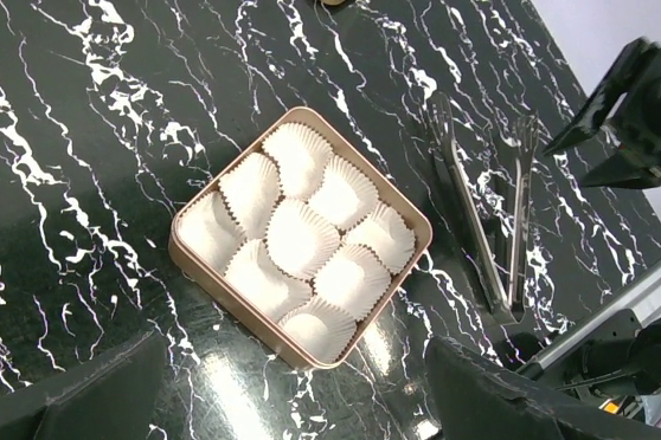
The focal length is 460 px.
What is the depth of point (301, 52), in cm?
51.3
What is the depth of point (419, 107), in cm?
55.1
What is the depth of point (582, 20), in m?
0.659
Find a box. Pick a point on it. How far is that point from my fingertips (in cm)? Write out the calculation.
Where the fingertips would meet: pixel (295, 347), depth ≈ 14.9 cm
Box: pixel (191, 263), depth ≈ 38.3 cm
Ahead = object depth - fingertip depth = 38.3 - 14.9 = 23.4 cm
Right of the fingertips ≈ -8.9 cm
Down from the fingertips ≈ -3.9 cm
Straight-line distance = √(ahead² + right² + down²) = √(23.4² + (-8.9)² + (-3.9)²) = 25.3 cm
